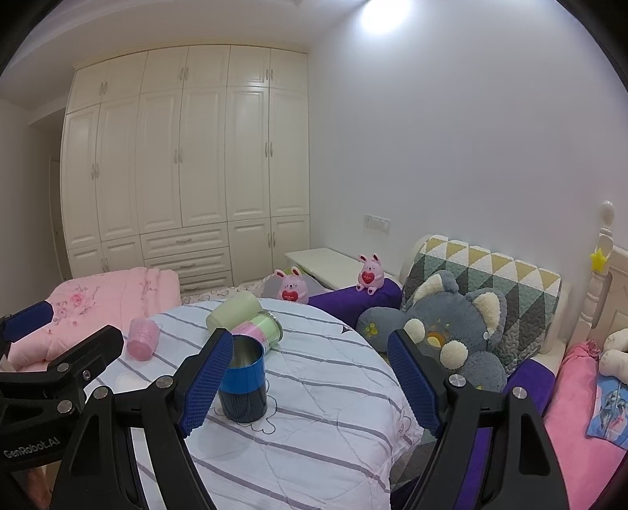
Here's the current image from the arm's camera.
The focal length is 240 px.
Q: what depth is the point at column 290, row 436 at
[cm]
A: 24.0 centimetres.
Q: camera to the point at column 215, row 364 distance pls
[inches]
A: 3.5 inches.
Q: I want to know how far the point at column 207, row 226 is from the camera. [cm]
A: 192.8 centimetres.
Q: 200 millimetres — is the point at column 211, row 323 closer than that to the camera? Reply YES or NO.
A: NO.
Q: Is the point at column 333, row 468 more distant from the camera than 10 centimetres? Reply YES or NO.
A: YES.
